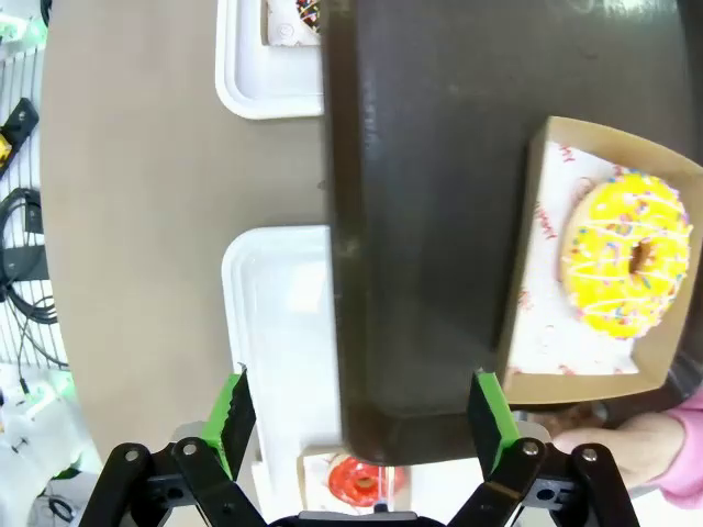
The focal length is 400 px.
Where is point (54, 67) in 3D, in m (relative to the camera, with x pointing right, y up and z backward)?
(-0.366, 0.253, -0.339)

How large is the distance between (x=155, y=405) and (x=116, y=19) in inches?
18.71

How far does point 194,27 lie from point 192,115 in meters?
0.101

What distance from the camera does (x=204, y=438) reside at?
0.098 m

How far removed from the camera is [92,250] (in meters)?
0.395

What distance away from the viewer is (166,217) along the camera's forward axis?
0.391 metres

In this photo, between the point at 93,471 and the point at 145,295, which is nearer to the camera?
the point at 145,295

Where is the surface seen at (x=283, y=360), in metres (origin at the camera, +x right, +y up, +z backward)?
(-0.075, -0.096, -0.425)

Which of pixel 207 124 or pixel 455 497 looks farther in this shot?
pixel 455 497

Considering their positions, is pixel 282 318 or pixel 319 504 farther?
pixel 319 504

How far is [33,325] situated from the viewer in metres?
0.558

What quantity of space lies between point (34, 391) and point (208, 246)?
52.3 cm

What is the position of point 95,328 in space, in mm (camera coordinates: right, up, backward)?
(-318, -69, -416)

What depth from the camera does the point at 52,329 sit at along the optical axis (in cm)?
56.4

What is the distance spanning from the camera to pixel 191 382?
435 mm

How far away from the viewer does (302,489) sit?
0.462 metres

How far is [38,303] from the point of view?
548 millimetres

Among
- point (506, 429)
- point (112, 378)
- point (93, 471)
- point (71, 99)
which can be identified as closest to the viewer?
point (506, 429)

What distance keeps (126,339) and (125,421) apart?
12.6cm

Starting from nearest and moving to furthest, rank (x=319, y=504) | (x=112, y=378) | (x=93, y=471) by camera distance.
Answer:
(x=112, y=378) < (x=319, y=504) < (x=93, y=471)

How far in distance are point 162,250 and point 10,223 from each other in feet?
1.376

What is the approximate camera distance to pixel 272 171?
0.385 metres

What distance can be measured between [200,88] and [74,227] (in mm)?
222
